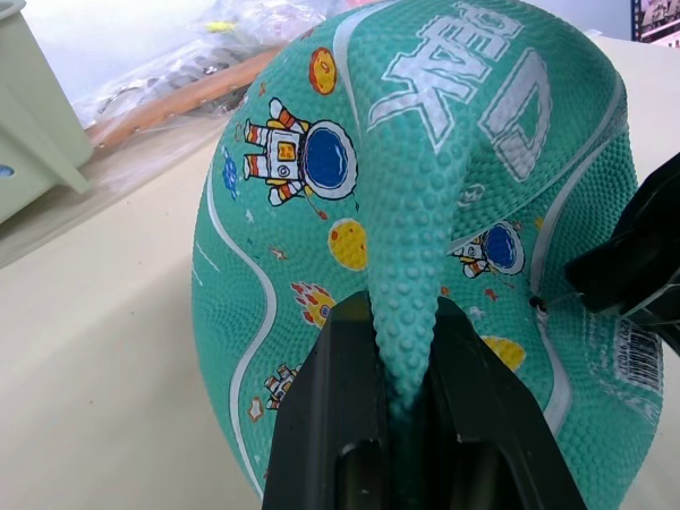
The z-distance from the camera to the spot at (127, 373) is 22.2cm.
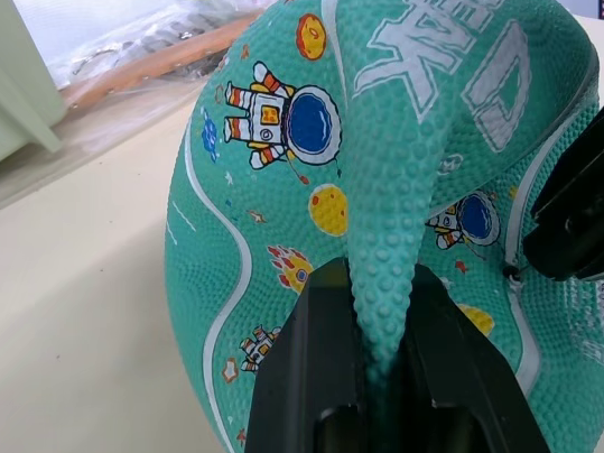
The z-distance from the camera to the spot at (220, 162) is 11.8cm.
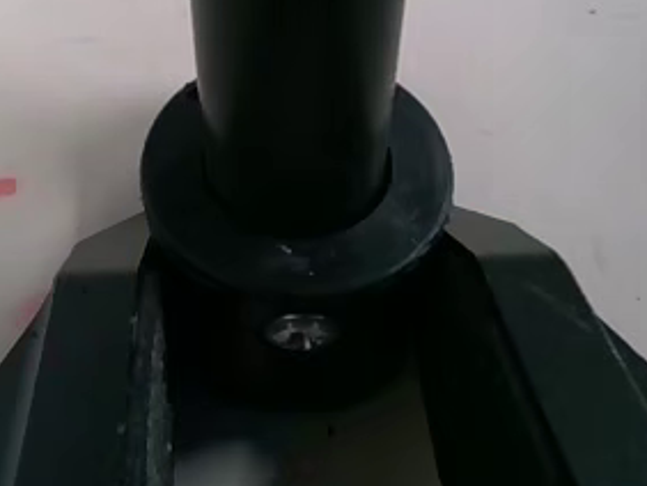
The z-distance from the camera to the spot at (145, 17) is 12.3cm.
